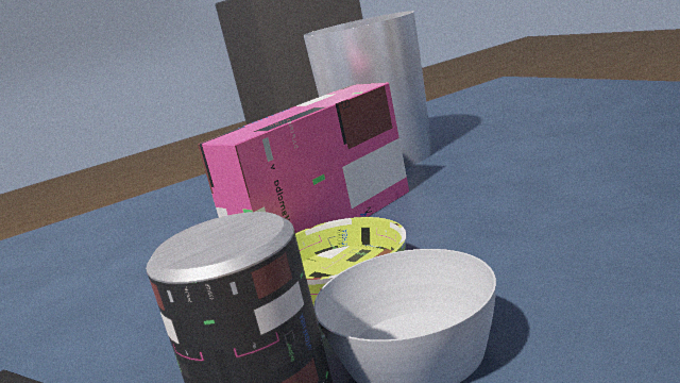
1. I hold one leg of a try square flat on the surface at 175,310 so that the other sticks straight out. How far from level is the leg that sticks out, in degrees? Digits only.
0
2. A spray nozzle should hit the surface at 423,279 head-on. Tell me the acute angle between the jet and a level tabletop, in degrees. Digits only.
16
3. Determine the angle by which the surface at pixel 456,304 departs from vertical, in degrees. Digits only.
19
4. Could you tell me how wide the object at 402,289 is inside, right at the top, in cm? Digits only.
10
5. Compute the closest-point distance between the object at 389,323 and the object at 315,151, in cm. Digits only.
13
